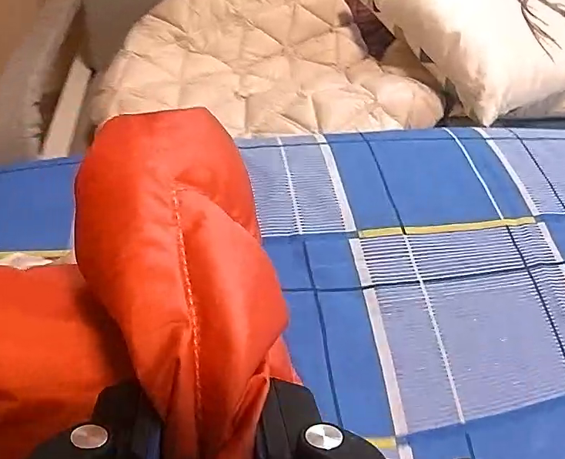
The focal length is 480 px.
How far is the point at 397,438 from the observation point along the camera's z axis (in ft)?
0.819

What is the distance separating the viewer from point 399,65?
0.745 metres

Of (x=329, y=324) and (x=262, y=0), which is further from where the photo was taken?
(x=262, y=0)

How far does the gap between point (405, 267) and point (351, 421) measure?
122mm

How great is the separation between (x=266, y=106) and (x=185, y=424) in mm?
590

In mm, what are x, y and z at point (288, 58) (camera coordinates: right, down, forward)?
(16, -285, 758)

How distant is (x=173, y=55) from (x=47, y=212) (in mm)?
423

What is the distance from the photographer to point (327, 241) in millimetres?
348

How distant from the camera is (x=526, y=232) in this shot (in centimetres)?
36.2

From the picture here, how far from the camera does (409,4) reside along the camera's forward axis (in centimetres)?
67.0

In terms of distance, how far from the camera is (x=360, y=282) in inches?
12.75

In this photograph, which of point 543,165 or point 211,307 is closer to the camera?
point 211,307

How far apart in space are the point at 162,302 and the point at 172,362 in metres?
0.012

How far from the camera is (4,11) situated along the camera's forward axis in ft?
3.557

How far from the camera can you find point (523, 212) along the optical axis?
37.7cm

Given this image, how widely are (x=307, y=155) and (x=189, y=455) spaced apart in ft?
1.141

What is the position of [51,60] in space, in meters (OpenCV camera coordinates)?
(-0.338, -0.258, 0.617)

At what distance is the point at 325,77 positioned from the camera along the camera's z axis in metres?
0.727

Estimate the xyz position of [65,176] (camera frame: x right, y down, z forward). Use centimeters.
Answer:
(-18.9, -4.7, 38.2)

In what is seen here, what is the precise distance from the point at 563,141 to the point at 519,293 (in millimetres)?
238

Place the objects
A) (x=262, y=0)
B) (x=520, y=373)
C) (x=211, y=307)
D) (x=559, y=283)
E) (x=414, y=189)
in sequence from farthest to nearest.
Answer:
(x=262, y=0), (x=414, y=189), (x=559, y=283), (x=520, y=373), (x=211, y=307)

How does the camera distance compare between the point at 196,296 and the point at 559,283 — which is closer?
the point at 196,296

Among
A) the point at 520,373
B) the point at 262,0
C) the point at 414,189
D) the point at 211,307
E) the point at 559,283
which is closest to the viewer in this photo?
the point at 211,307
